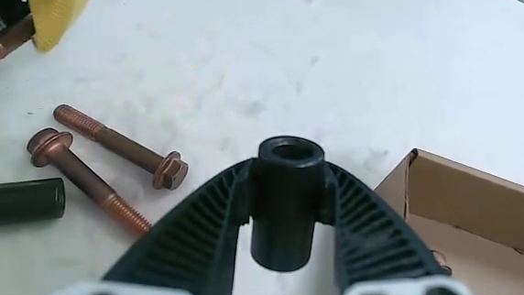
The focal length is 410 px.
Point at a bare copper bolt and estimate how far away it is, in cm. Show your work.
Pixel: (169, 170)
Opposite edges: (82, 112), (182, 181)
Span in the image = √((182 - 82)² + (181 - 112)²) = 121 px
True span ≈ 6.5 cm
Distance from the camera = focal length × true span / span in the image = 410 × 6.5 / 121 = 22.0 cm
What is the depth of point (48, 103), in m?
0.23
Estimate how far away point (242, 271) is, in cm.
20.4
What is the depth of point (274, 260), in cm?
12.9
